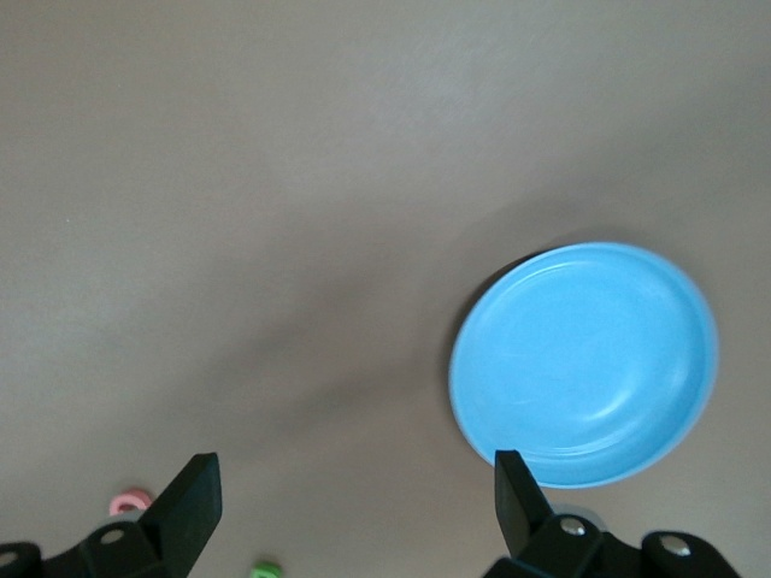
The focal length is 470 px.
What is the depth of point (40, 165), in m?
0.33
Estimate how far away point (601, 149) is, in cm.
33.1
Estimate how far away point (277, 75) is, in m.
0.32
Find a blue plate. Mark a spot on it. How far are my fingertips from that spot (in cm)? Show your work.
Where the fingertips would meet: pixel (357, 460), depth ≈ 16.4 cm
Blue plate: pixel (584, 361), depth ≈ 36.7 cm
Forward = object depth − fingertip depth = 36.7 − 16.4 = 20.3 cm
Right of the fingertips ≈ 16.6 cm
Down from the fingertips ≈ -0.4 cm
Distance = √(forward² + right² + down²) = √(20.3² + 16.6² + (-0.4)²) = 26.2 cm
